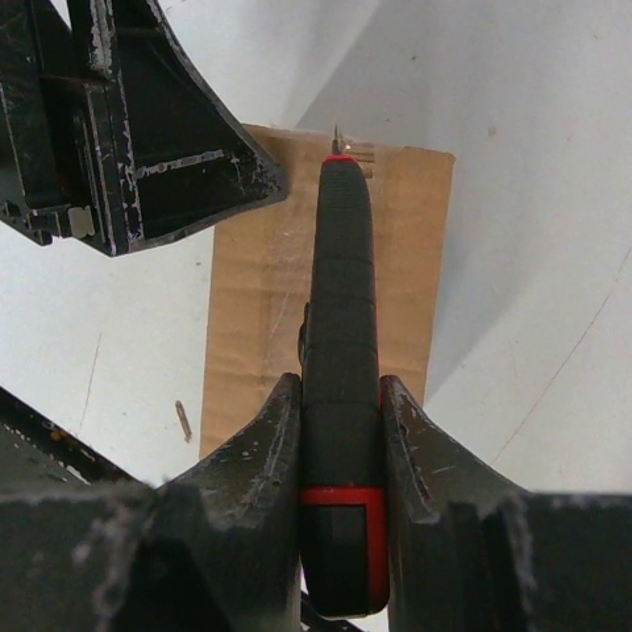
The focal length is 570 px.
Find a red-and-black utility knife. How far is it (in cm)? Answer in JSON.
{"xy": [342, 519], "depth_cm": 10.7}
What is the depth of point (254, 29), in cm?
34.2
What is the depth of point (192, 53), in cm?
34.5
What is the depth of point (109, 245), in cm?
17.0
